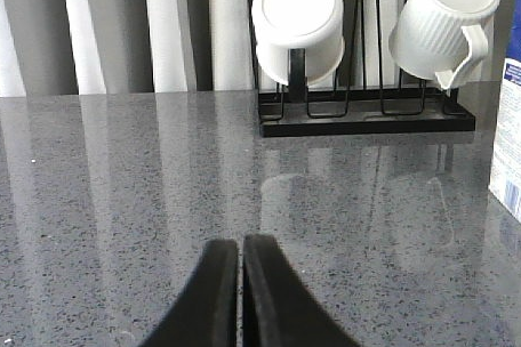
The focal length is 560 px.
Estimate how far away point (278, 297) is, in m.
0.086
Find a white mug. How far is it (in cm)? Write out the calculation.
Position in the image: (439, 40)
Opposite edges: (407, 0), (486, 40)
Size in pixels = √((486 - 407)² + (40 - 0)²) = 89 px
Physical size ≈ 8.6 cm
Distance = focal length × physical size / size in pixels = 560 × 8.6 / 89 = 54.1 cm
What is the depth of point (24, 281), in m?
0.361
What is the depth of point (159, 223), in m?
0.425
